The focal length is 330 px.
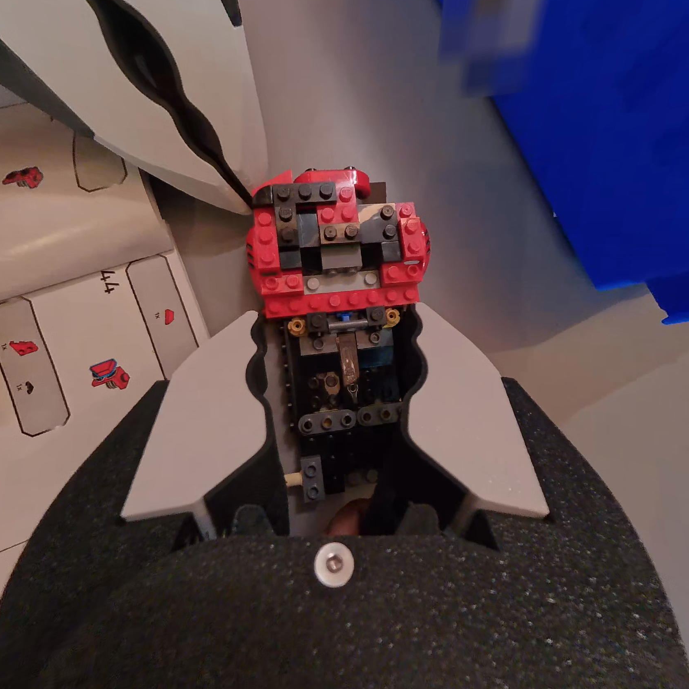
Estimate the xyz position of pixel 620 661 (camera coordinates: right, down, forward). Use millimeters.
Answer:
(36, 41, 45)

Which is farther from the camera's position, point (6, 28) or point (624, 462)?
point (624, 462)

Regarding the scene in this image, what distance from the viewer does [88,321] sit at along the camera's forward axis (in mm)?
133

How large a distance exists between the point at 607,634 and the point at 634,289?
17.7 cm

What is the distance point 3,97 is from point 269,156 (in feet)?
0.372

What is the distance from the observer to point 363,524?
138 millimetres

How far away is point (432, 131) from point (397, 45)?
0.161 ft

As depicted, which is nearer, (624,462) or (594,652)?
(594,652)

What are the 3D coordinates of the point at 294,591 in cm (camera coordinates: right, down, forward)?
(-0.7, 3.5, 4.8)

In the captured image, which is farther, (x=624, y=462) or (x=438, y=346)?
(x=624, y=462)

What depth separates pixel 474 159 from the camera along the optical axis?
6.49 inches

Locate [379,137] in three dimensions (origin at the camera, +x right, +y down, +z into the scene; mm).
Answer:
(17, -102, 160)

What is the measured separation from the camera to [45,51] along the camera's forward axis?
3.55 inches

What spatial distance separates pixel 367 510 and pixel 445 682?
0.091 meters

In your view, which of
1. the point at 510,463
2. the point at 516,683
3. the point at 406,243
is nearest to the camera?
the point at 516,683

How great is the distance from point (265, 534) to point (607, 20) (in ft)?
0.564

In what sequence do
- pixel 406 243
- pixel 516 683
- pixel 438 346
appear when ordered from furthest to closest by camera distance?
pixel 406 243 → pixel 438 346 → pixel 516 683

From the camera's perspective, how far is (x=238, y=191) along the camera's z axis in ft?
0.424

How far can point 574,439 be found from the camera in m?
0.158

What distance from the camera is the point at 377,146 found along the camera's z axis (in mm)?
159

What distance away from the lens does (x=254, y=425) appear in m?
0.077

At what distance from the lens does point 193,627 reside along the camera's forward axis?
0.145ft

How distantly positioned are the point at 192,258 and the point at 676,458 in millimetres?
246
